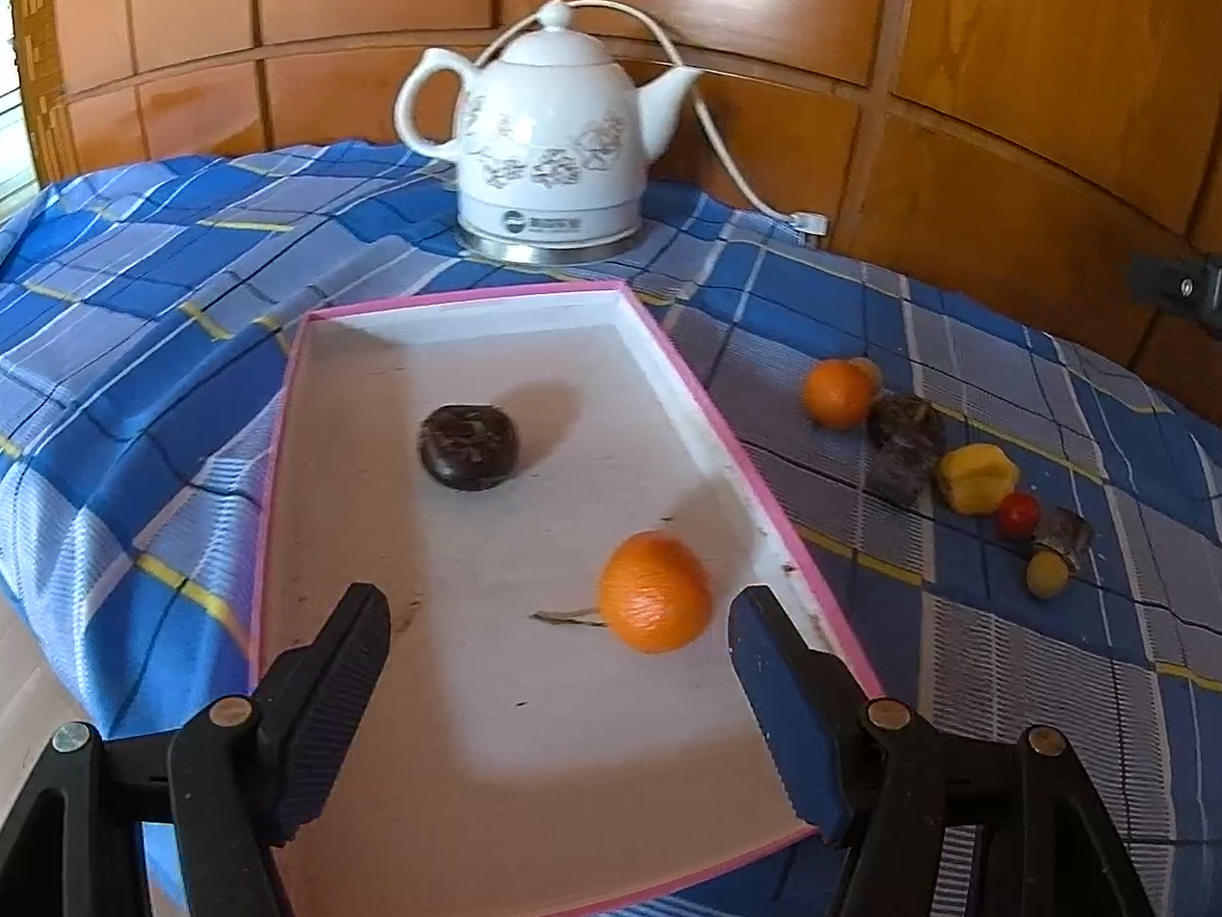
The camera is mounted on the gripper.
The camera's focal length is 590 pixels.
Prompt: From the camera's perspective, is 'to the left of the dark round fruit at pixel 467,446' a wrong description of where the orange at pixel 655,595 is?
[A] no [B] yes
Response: [B] yes

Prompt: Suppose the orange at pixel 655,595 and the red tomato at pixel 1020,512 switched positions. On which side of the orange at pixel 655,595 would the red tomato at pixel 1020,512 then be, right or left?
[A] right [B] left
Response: [B] left

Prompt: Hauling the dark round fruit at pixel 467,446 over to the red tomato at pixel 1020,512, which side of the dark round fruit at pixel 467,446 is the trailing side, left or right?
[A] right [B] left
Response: [B] left

